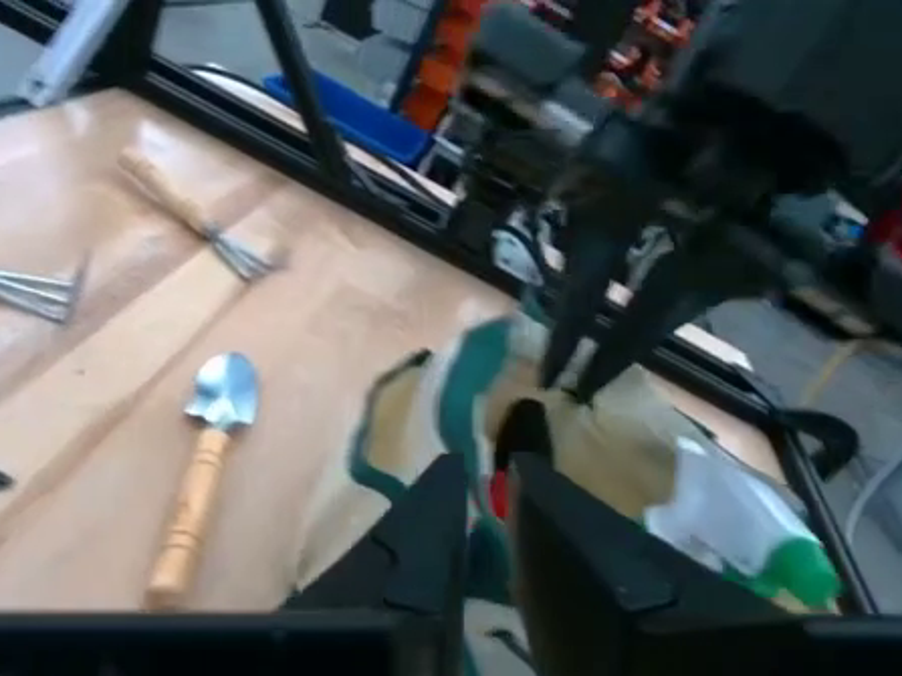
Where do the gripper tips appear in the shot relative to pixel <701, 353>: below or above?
below

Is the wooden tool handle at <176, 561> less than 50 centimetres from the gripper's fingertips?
yes

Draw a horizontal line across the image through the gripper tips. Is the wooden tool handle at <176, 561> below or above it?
below

